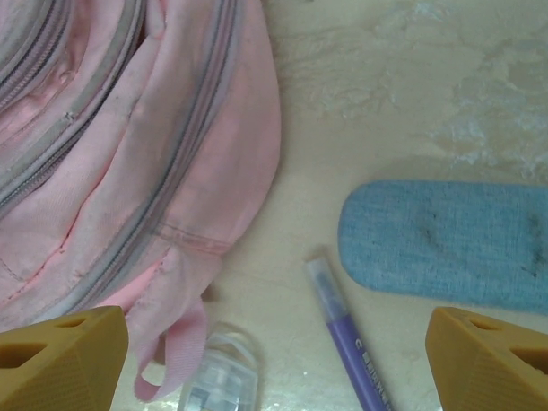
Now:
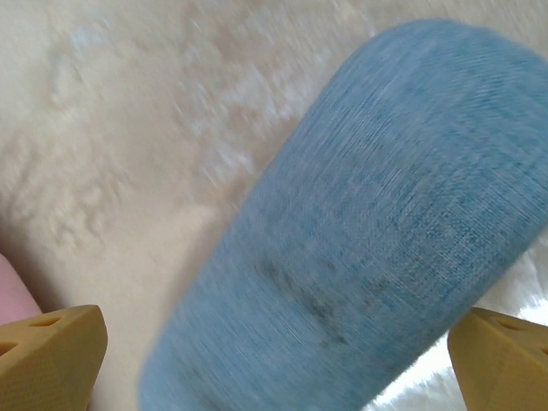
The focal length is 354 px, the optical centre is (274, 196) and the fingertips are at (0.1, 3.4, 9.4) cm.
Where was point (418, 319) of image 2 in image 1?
out of view
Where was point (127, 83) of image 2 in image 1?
[436, 52]
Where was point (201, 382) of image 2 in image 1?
[433, 220]
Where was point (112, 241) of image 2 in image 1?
[353, 128]
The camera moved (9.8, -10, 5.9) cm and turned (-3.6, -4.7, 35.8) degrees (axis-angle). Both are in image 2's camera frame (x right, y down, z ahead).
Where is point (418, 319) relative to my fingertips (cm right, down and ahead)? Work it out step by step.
Match in image 1: out of view, so can't triangulate
Depth ≈ 8.1 cm
Right of the camera = (x - centre x) × depth / focal length = (418 - 274) × 8.1 / 354 = 3.3 cm
Down from the camera = (y - centre y) × depth / focal length = (319 - 196) × 8.1 / 354 = 2.8 cm
Offset = (right, down, depth) - fingertips = (3.3, 2.8, 8.1) - (0.1, 3.4, 9.4) = (3.2, -0.6, -1.3) cm
Would closing now pinch that exact spot? maybe
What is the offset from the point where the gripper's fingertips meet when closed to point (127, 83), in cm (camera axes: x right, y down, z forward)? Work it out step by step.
Match in image 1: (436, 52)
Lens distortion: small
Corrected for the turn = (436, 52) rotated by (3.6, 4.7, -35.8) degrees = (345, -60)
Disparity in x = 345 - 127 = 218 px
Pixels from centre = 345 - 274 = 71 px
Depth = (focal length × move right - pixels from centre × move ahead) / disparity = (354 × 9.8 - 71 × 5.9) / 218 = (3469.2 - 418.9) / 218 = 3050.3 / 218 = 14.0 cm
Right of the camera = (x - centre x) × depth / focal length = (127 - 274) × 14.0 / 354 = -5.8 cm
Down from the camera = (y - centre y) × depth / focal length = (83 - 196) × 14.0 / 354 = -4.5 cm
Offset = (right, down, depth) - fingertips = (-5.8, -4.5, 14.0) - (0.1, 3.4, 9.4) = (-5.9, -7.9, 4.6) cm
Would closing now pinch that exact spot? no
